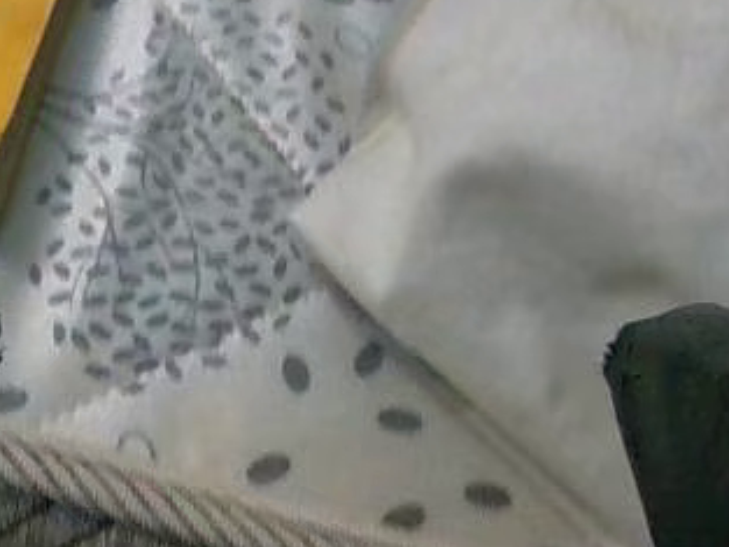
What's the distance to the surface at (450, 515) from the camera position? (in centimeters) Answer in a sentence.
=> The depth of the surface at (450, 515) is 18.8 cm.
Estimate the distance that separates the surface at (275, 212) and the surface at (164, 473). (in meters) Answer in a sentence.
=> The distance separating the surface at (275, 212) and the surface at (164, 473) is roughly 0.066 m.
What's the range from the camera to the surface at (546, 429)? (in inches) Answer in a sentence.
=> The range from the camera to the surface at (546, 429) is 6.9 in.
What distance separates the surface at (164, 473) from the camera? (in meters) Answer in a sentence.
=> In camera coordinates, the surface at (164, 473) has a depth of 0.182 m.
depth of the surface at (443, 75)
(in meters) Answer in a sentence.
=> The camera sees the surface at (443, 75) at a depth of 0.171 m.
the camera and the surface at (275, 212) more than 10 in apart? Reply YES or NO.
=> NO
